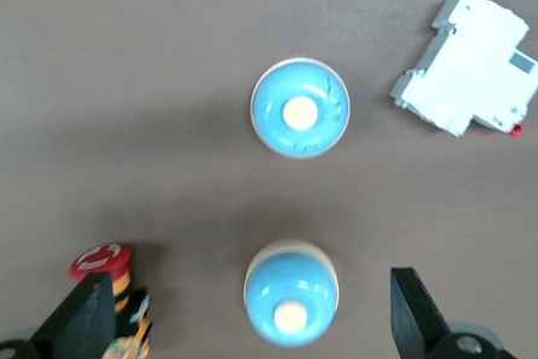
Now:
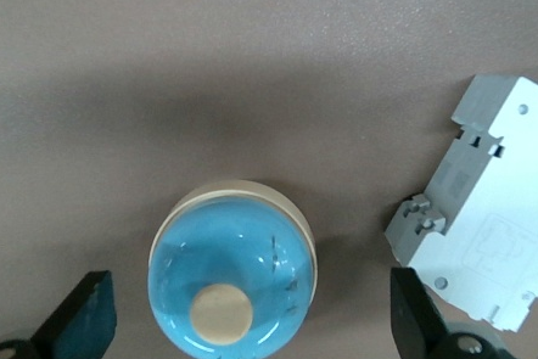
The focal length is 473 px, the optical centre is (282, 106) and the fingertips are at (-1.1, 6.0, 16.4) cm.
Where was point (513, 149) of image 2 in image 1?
[462, 30]
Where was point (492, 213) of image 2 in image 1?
[449, 67]
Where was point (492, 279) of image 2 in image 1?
[449, 103]
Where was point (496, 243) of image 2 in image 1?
[451, 83]
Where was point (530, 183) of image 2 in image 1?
[471, 49]
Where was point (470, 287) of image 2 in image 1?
[437, 108]
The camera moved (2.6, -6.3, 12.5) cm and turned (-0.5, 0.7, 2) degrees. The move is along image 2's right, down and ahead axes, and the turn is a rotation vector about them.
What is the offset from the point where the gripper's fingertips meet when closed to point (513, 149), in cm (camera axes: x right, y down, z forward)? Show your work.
Same point in image 1: (462, 30)
Lens distortion: small
Without the rotation = (462, 30) rotated by (0.5, -0.7, -2) degrees = (453, 20)
Disparity in y = 20 - 149 = -129 px
Pixels from centre = 20 - 106 = -86 px
Depth = (focal length * move down - pixels from centre * move ahead) / disparity = (473 * (-6.3) - (-86) * 12.5) / (-129) = (-2979.9 - (-1075)) / (-129) = -1904.9 / (-129) = 14.8 cm
Right of the camera = (x - centre x) * depth / focal length = (513 - 282) * 14.8 / 473 = 7.2 cm
Down from the camera = (y - centre y) * depth / focal length = (149 - 106) * 14.8 / 473 = 1.3 cm
Offset = (right, down, depth) - fingertips = (7.2, 1.3, 14.8) - (-1.1, 6.0, 16.4) = (8.3, -4.7, -1.6) cm
Between the fingers? no
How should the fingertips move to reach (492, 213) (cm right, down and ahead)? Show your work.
Same point in image 1: (449, 67)
Lens distortion: small
Without the rotation = (449, 67) rotated by (0.5, -0.7, -2) degrees = (441, 57)
Disparity in y = 57 - 213 = -156 px
Pixels from centre = 57 - 106 = -49 px
Depth = (focal length * move down - pixels from centre * move ahead) / disparity = (473 * (-6.3) - (-49) * 12.5) / (-156) = (-2979.9 - (-612.5)) / (-156) = -2367.4 / (-156) = 15.2 cm
Right of the camera = (x - centre x) * depth / focal length = (492 - 282) * 15.2 / 473 = 6.7 cm
Down from the camera = (y - centre y) * depth / focal length = (213 - 106) * 15.2 / 473 = 3.4 cm
Offset = (right, down, depth) - fingertips = (6.7, 3.4, 15.2) - (-1.1, 6.0, 16.4) = (7.8, -2.6, -1.2) cm
Between the fingers? no
